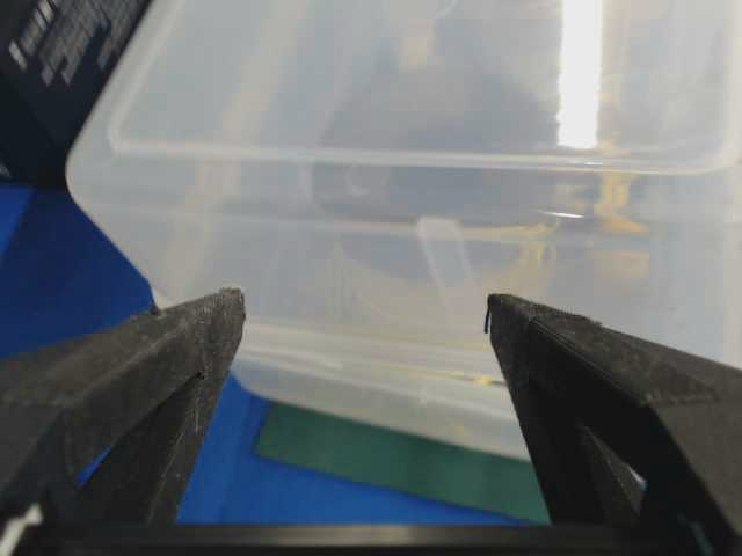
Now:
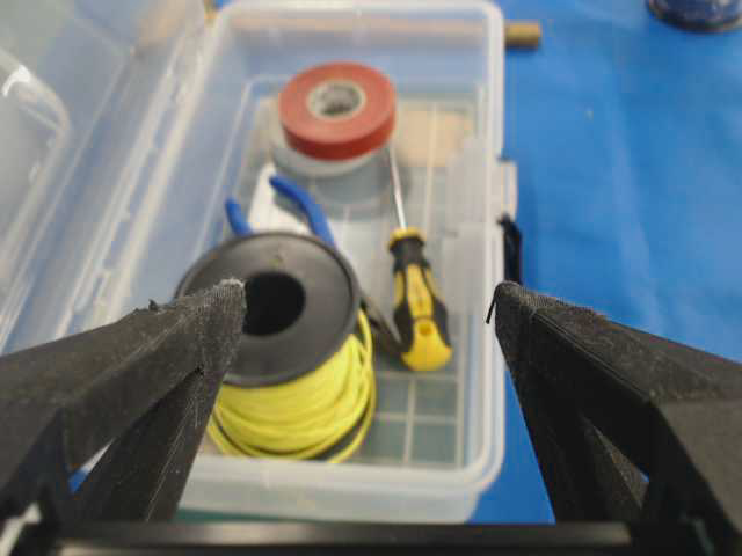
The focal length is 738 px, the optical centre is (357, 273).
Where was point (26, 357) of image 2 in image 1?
on the gripper
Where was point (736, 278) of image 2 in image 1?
out of view
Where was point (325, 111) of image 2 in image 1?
out of view
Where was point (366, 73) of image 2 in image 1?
out of view
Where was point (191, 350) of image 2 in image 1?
on the gripper
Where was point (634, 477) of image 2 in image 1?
on the gripper
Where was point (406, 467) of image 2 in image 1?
hidden
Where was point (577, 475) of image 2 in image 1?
on the gripper
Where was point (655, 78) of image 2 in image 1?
out of view
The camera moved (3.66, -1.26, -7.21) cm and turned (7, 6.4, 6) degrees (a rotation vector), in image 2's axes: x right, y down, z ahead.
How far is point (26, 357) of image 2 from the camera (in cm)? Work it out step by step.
In image 1: it moves with the camera, so can't triangulate
Estimated depth ≈ 10.9 cm
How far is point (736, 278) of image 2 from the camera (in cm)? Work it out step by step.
In image 1: out of view, so can't triangulate
Estimated depth ≈ 41.0 cm
